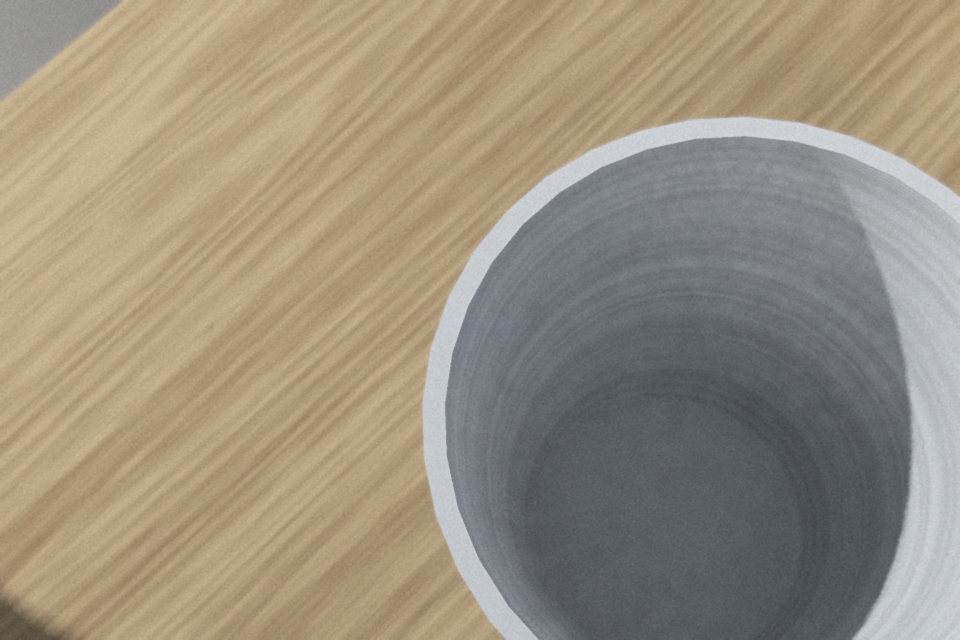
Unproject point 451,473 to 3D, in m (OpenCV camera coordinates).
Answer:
(-0.004, 0.020, 0.168)

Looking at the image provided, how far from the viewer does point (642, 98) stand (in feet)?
0.977

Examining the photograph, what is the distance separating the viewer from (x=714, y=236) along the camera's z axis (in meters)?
0.207

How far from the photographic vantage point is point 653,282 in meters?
0.220

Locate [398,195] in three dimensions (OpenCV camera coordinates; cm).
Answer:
(-1.9, -2.9, 29.2)

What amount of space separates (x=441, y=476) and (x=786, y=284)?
79mm

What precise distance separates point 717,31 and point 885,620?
0.156m

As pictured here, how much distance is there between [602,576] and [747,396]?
47mm

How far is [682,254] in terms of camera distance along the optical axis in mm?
212

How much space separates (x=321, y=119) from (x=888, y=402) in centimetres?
14.9

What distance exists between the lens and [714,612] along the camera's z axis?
258 millimetres

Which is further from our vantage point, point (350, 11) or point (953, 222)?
point (350, 11)

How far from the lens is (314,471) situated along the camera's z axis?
273 millimetres

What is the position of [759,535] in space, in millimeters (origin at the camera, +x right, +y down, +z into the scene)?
(58, 44, 262)

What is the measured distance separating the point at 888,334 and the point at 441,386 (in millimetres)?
80

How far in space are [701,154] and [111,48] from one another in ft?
0.579

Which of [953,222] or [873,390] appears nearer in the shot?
[953,222]

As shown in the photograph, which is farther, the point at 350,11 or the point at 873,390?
the point at 350,11

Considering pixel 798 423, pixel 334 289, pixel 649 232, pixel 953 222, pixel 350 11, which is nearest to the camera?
pixel 953 222

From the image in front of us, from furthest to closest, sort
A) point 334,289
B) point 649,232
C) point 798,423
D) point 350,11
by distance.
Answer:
point 350,11
point 334,289
point 798,423
point 649,232

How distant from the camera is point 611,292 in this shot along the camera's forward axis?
0.716ft

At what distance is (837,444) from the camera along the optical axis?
0.782 ft

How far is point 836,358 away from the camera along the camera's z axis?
223 mm
